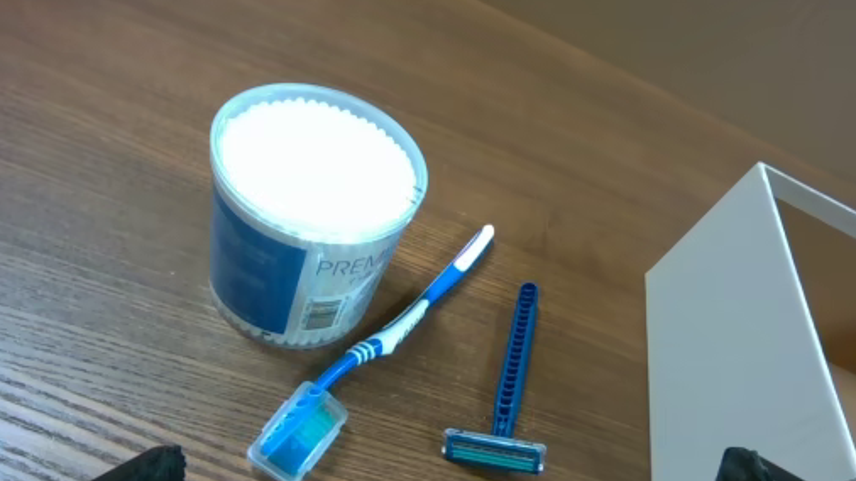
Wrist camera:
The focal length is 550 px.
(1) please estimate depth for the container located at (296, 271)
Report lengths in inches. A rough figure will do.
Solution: ~8 inches
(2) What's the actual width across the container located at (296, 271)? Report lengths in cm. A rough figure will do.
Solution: ~7 centimeters
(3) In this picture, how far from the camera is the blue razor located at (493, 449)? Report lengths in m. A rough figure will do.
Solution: ~0.24 meters
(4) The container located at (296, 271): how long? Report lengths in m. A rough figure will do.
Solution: ~0.11 meters
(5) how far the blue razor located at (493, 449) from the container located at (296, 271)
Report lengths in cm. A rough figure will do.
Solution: ~11 centimeters
